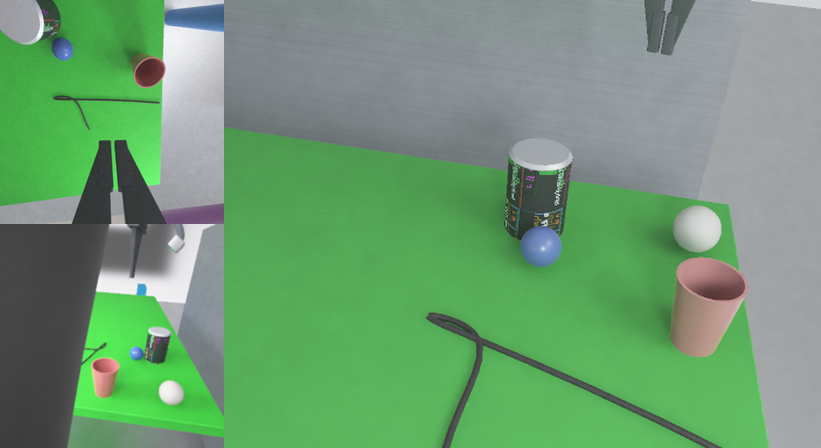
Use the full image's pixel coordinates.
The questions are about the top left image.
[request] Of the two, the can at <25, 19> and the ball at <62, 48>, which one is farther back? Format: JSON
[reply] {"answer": "ball"}
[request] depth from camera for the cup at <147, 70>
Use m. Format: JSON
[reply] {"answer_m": 0.327}
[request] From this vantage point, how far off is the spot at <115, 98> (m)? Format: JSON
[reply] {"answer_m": 0.395}
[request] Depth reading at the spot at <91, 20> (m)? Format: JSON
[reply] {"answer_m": 0.269}
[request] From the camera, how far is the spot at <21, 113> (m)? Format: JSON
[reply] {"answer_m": 0.401}
